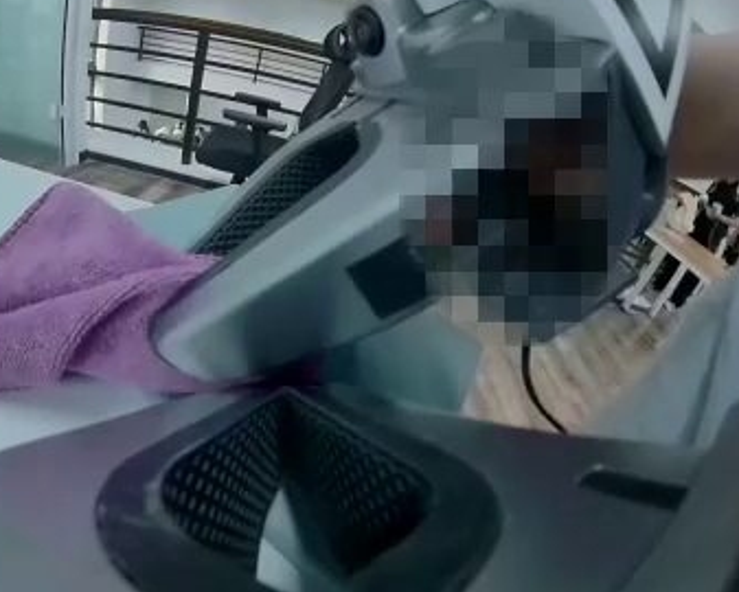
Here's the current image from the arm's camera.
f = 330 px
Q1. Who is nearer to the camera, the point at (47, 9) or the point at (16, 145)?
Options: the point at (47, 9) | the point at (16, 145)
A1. the point at (47, 9)

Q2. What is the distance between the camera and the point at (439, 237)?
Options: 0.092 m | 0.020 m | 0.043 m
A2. 0.092 m

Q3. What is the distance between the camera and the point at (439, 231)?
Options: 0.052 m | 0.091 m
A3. 0.091 m

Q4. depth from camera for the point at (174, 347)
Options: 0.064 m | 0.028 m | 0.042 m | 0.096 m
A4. 0.096 m

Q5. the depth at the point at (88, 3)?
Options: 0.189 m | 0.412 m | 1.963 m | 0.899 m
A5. 0.899 m

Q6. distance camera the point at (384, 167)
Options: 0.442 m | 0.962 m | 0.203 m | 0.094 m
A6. 0.094 m

